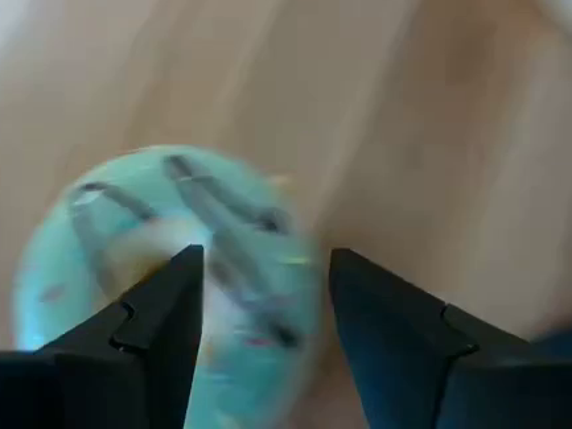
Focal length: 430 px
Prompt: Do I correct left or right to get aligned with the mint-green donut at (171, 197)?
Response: My answer: left.

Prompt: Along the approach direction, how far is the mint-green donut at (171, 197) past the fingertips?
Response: About 1.3 centimeters.

